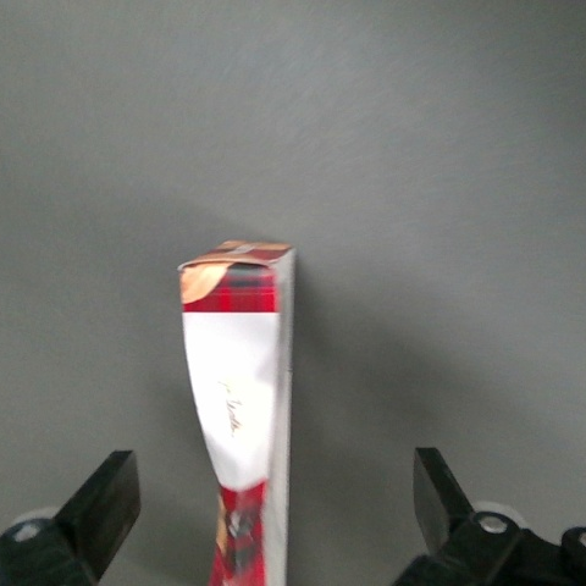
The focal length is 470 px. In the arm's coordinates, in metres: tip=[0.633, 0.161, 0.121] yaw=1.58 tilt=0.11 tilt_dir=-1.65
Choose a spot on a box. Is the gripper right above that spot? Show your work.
Box: pixel (237, 403)
Going straight down, the gripper lands at: (308, 356)
Error right in the image: about -0.020 m
Error up in the image: about 0.004 m
Image right, in the arm's axes = (cos(yaw), sin(yaw)) = (cos(1.58), sin(1.58)) = (-0.009, 1.000)
Image up, in the arm's axes = (-sin(yaw), cos(yaw)) = (-1.000, -0.009)
Move = error right * image right + error up * image up = -0.020 * (-0.009, 1.000) + 0.004 * (-1.000, -0.009) = (-0.004, -0.020) m
Goal = tip + move = (0.633, 0.161) + (-0.004, -0.020) = (0.629, 0.141) m
Distance to move = sqrt((-0.004)^2 + (-0.020)^2) = 0.02040 m
Lined up (within 0.02 m)? 0.02040 >= 0.02, so no
